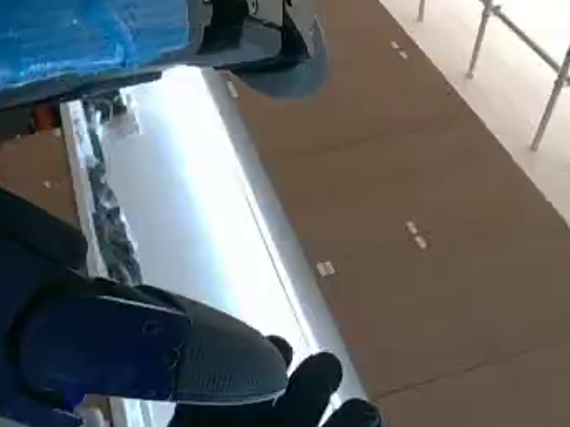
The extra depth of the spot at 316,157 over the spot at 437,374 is 0.63 meters.
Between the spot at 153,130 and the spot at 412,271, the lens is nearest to the spot at 412,271.
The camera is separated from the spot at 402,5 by 3.95 meters.
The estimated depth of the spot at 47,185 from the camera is 2.71 meters.
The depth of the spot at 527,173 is 3.11 meters.
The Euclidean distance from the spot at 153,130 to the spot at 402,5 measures 1.73 meters.
